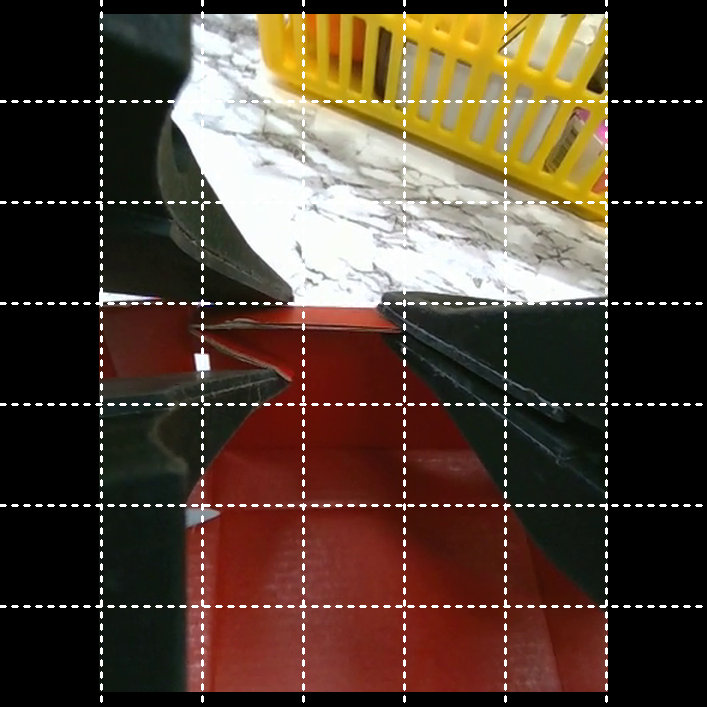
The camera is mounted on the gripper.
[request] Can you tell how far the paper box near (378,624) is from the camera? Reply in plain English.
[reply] Roughly 6.8 inches from the viewpoint.
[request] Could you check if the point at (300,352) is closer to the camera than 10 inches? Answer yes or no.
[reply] Yes
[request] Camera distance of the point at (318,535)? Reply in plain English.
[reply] Depth: 7.3 inches.
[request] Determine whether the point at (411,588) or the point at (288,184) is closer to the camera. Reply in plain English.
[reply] The point at (411,588), it seems.
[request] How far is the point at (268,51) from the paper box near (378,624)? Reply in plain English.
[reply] About 11.9 inches, straight-line.
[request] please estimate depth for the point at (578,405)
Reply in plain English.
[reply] Looks like 3.3 inches.
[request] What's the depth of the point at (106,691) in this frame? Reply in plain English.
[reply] Its depth is about 1.2 inches.
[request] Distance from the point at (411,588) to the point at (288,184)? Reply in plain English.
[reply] The distance is about 8.2 inches.
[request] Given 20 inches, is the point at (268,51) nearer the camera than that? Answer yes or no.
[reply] Yes
